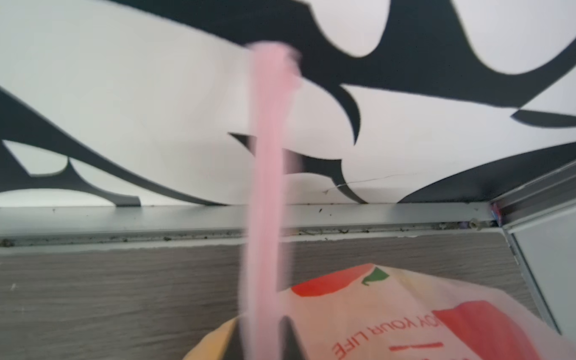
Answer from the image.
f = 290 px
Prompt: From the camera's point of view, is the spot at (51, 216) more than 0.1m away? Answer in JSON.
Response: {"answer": true}

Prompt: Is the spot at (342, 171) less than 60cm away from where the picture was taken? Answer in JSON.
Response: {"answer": true}

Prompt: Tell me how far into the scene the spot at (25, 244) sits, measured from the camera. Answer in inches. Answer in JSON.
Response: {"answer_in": 7.6}

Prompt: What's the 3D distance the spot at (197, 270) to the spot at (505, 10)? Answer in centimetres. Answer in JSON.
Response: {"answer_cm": 23.7}

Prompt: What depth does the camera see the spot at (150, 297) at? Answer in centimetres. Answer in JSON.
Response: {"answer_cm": 20.1}

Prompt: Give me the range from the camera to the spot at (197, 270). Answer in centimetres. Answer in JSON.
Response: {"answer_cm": 21.9}

